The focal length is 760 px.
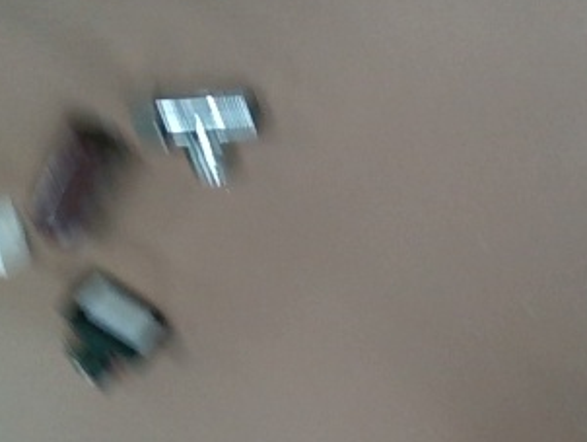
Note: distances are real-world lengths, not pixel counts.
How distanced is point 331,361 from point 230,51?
0.571ft

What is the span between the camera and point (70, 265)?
0.44 meters

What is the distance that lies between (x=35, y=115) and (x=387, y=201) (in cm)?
18.7

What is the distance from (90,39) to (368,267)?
176 millimetres

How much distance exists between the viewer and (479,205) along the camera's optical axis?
35.8 cm

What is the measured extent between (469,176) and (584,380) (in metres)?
0.13

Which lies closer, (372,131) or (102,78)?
(372,131)

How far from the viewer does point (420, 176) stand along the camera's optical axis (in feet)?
1.18

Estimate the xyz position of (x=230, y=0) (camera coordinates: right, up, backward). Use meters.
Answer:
(-0.028, 0.099, -0.352)

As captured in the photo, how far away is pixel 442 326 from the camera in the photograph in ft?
1.28

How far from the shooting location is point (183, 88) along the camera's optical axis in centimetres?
37.5

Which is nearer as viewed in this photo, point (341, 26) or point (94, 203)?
point (341, 26)

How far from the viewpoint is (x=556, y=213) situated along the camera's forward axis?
349 millimetres

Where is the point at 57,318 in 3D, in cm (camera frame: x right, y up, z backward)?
(-13.8, -5.8, -45.6)

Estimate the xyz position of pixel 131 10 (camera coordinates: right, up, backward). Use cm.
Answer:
(-7.5, 9.8, -36.7)

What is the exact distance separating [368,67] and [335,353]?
0.16 m

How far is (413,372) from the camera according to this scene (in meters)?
0.41

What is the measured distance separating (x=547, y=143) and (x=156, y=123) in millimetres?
188

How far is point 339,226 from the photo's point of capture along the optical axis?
382 millimetres

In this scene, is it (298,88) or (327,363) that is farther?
(327,363)

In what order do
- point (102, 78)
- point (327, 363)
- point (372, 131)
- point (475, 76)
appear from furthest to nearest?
point (327, 363) > point (102, 78) > point (372, 131) > point (475, 76)

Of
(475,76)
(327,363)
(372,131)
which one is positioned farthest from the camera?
(327,363)

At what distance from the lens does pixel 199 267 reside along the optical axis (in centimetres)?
41.5
